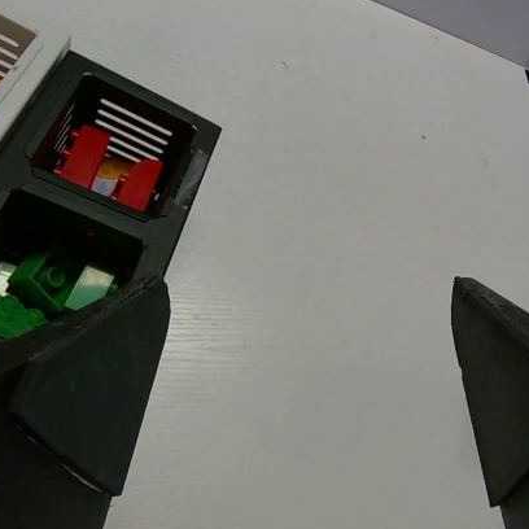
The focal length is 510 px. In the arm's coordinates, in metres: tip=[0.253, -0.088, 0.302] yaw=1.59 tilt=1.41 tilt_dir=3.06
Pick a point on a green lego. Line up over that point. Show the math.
Green lego: pixel (43, 280)
Going straight down, the gripper lands at: (111, 413)
Error right in the image ≈ -0.067 m
Error up in the image ≈ 0.065 m
Image right, in the arm's axes = (cos(yaw), sin(yaw)) = (cos(1.59), sin(1.59)) = (-0.019, 1.000)
Image up, in the arm's axes = (-sin(yaw), cos(yaw)) = (-1.000, -0.019)
Move = error right * image right + error up * image up = -0.067 * (-0.019, 1.000) + 0.065 * (-1.000, -0.019) = (-0.064, -0.068) m
New position = tip + move = (0.253, -0.088) + (-0.064, -0.068) = (0.189, -0.156) m
Length of the move = sqrt((-0.064)^2 + (-0.068)^2) = 0.093 m
Lined up before the move (within 0.02 m)? 0.093 >= 0.02, so no
